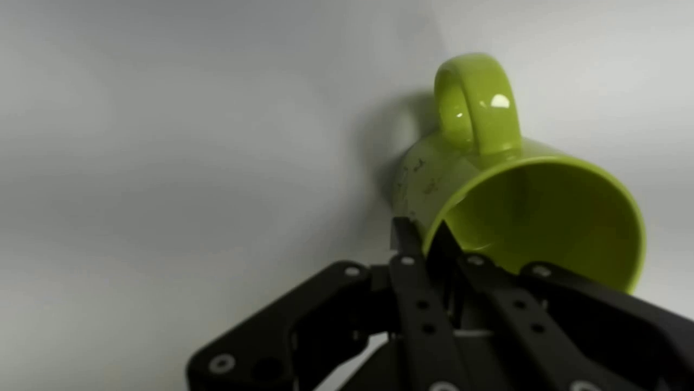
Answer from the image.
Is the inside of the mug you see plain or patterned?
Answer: Plain
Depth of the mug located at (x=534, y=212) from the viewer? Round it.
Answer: 21 centimeters.
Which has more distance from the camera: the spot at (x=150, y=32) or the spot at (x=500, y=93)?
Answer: The spot at (x=150, y=32) is more distant.
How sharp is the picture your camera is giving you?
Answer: Somewhat soft and blurry
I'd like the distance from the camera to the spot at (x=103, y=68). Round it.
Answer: Maybe 21 centimeters.
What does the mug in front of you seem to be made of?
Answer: It seems to be made of glazed ceramic.
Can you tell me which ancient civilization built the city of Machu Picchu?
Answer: The Inca
